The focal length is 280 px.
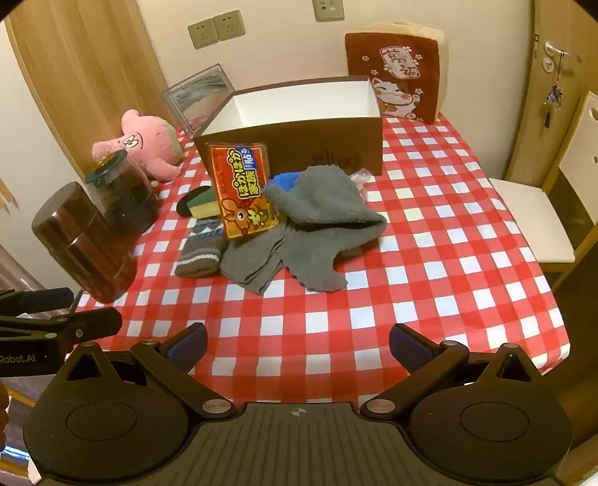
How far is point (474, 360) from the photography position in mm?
74

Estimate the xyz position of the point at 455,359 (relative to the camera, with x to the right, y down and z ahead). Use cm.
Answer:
(4.9, 3.1, 7.3)

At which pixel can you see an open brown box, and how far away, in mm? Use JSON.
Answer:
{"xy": [325, 145], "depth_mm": 445}

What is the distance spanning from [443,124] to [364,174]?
1.034ft

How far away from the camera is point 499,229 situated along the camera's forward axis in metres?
0.354

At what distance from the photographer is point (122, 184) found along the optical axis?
1.406 ft

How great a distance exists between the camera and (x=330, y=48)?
0.657 meters

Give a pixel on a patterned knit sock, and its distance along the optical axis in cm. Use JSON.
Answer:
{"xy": [197, 255], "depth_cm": 39.9}

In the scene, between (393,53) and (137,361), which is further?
(393,53)

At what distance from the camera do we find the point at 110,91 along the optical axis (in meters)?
0.485

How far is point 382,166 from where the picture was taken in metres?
0.494

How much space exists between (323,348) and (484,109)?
39.19 inches

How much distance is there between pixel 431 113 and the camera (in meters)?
0.533

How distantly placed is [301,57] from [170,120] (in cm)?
46.2

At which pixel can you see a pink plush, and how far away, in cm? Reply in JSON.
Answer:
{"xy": [150, 145], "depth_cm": 53.2}

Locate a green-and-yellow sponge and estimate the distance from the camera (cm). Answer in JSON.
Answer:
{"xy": [204, 200], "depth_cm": 43.4}

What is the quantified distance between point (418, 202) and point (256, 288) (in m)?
0.291

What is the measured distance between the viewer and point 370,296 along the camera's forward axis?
347 mm

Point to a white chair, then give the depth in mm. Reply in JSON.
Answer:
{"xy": [534, 220], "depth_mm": 717}

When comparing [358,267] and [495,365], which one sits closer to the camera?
[495,365]

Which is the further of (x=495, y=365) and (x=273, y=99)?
(x=273, y=99)

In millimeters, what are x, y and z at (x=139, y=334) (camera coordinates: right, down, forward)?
(-241, 115, 367)

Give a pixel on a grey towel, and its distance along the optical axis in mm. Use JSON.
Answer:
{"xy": [322, 225], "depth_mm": 368}
